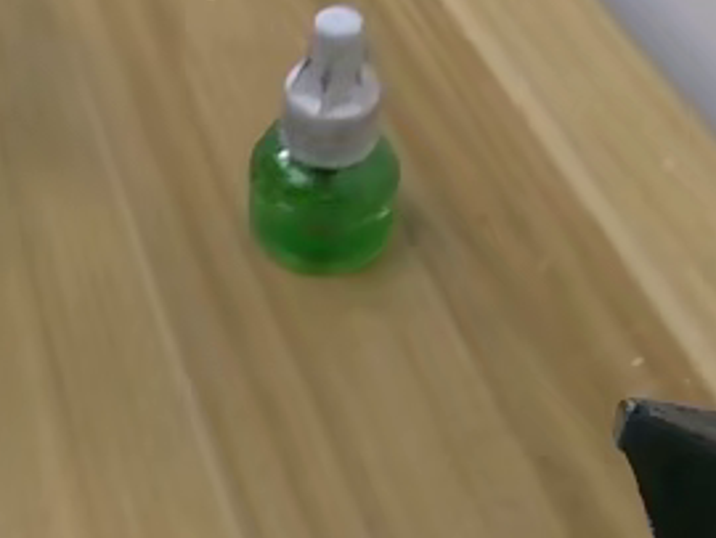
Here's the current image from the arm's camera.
Operator: Which has the larger depth value, the point at (x=104, y=486) or the point at (x=173, y=51)?
Robot: The point at (x=173, y=51).
Operator: Which has the larger depth value, the point at (x=510, y=17) or the point at (x=139, y=531)?
Robot: The point at (x=510, y=17).
Operator: Which has the larger depth value, the point at (x=521, y=162) or the point at (x=367, y=412)?
Robot: The point at (x=521, y=162).
